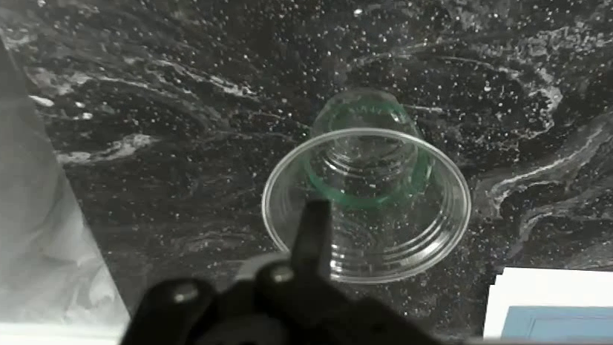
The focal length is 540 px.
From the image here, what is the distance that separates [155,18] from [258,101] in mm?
68

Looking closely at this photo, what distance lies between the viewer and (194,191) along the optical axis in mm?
367

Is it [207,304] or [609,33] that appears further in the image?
[609,33]

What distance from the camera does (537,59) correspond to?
27.9 cm

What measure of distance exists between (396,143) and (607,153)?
0.128m

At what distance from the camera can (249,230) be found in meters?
0.386

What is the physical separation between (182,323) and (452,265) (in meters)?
0.318

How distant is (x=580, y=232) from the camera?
350 mm

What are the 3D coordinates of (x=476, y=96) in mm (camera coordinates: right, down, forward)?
(97, -43, 299)

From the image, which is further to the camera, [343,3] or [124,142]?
[124,142]

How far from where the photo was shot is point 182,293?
0.360 ft

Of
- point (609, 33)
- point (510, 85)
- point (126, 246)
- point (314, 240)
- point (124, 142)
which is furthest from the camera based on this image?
point (126, 246)

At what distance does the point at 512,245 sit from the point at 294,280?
0.292 m

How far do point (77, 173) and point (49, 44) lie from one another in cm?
9.2

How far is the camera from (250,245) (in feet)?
1.297

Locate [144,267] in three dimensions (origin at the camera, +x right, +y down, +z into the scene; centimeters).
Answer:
(-11.8, 7.0, 42.3)

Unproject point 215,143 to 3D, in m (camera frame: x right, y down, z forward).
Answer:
(-0.054, -0.018, 0.340)

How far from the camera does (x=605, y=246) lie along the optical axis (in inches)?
13.95

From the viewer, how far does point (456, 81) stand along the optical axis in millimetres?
295

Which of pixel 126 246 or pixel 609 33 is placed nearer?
pixel 609 33

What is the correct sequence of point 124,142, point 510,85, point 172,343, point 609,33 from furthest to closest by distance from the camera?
point 124,142
point 510,85
point 609,33
point 172,343

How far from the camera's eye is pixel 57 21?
303 mm

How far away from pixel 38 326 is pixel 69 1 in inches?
20.36
